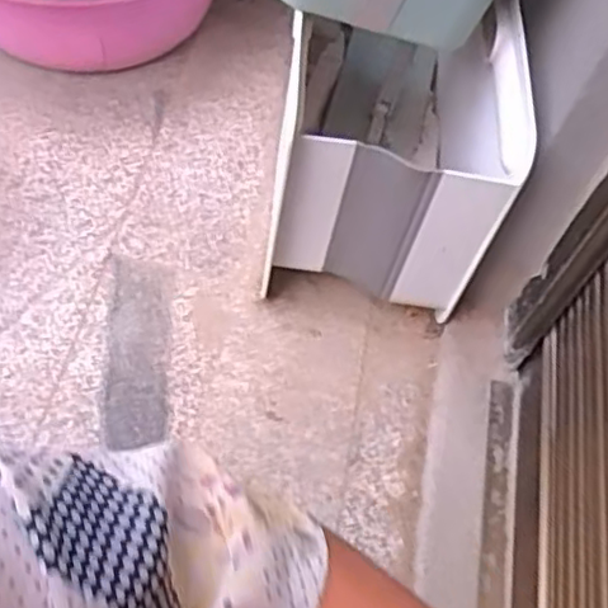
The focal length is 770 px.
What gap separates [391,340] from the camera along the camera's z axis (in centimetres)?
86.3

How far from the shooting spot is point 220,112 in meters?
1.024

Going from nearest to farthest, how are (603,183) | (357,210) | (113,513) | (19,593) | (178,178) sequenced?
(19,593), (113,513), (603,183), (357,210), (178,178)

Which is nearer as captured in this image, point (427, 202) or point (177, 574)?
point (177, 574)

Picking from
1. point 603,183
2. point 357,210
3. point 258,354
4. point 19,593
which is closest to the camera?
point 19,593

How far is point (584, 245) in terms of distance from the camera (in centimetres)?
69.3

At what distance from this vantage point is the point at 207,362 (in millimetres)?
814

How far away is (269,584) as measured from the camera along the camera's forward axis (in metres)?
0.281

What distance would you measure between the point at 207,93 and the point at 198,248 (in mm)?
258

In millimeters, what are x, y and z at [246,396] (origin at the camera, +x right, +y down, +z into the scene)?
(-60, 96, 800)

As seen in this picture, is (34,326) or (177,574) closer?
(177,574)

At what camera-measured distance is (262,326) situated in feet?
2.771

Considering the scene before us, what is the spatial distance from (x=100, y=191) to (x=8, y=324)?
0.214 m

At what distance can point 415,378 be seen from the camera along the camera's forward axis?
83.5cm

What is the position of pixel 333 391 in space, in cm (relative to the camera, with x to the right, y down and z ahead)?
(2.9, 9.2, 81.6)

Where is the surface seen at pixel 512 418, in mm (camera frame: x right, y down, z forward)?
(210, 116, 808)

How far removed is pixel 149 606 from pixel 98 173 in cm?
75.6

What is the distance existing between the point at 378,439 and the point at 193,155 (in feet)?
1.408

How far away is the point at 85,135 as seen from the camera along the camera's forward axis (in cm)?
96.8

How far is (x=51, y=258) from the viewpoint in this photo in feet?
2.806

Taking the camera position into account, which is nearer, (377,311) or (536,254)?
(536,254)

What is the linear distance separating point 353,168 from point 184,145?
1.146ft

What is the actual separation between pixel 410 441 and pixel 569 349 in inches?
6.97
